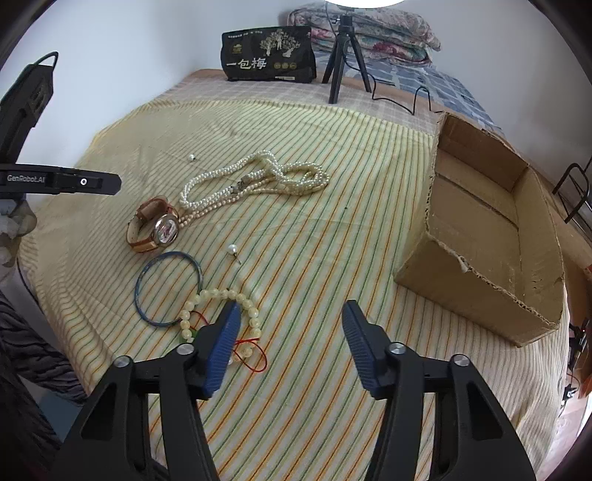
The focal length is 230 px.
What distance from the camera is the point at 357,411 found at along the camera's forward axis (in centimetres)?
11.7

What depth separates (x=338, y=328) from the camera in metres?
0.15

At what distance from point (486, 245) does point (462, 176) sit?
0.357 ft

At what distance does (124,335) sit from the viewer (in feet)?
0.47

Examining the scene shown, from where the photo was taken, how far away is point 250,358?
0.14 metres

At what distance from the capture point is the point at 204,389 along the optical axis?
0.199ft

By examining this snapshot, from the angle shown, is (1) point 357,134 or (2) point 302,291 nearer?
(2) point 302,291

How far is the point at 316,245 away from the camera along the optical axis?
18.6cm

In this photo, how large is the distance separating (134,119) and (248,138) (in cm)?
34.3

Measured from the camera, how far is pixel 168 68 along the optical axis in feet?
1.42

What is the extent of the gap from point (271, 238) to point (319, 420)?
14.5 cm

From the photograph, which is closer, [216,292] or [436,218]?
[216,292]

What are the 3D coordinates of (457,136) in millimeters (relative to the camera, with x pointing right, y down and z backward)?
(236, -155, -232)

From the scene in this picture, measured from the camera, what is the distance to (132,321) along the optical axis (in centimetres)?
15.1

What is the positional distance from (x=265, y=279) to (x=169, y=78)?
2.220ft

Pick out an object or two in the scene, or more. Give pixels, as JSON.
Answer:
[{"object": "bead bracelet", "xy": [222, 300]}]

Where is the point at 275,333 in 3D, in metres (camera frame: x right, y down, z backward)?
(-0.011, 0.060, -0.150)

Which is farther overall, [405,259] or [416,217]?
[416,217]
